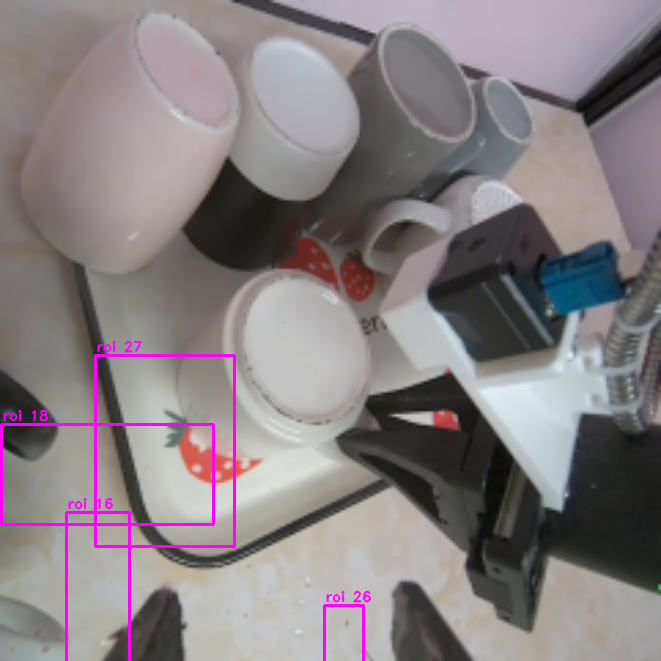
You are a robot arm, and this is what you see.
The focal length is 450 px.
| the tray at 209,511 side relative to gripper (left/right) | Left |
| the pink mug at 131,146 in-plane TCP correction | 60 millimetres left / 76 millimetres up |
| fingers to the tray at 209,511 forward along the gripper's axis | 132 millimetres |
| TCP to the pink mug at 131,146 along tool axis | 144 millimetres |
